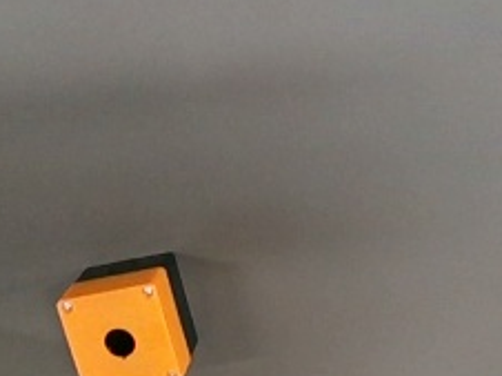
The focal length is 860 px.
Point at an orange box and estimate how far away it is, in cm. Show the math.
Position in the image: (127, 319)
Edge pixels: (70, 342), (188, 313)
Span in the image = sqrt((188 - 70)^2 + (342 - 313)^2) = 122 px
True span ≈ 8.4 cm
Distance from the camera = focal length * true span / span in the image = 860 * 8.4 / 122 = 59.2 cm
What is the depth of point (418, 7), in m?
0.592
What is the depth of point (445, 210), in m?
0.632
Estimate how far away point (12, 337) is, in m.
0.667
